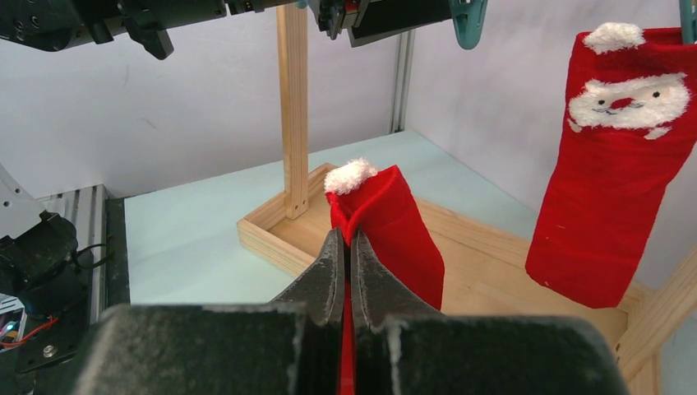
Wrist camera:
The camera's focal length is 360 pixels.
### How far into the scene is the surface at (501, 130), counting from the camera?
71.3 centimeters

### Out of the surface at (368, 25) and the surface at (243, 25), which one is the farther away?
the surface at (243, 25)

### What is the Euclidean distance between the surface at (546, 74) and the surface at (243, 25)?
57.0 centimeters

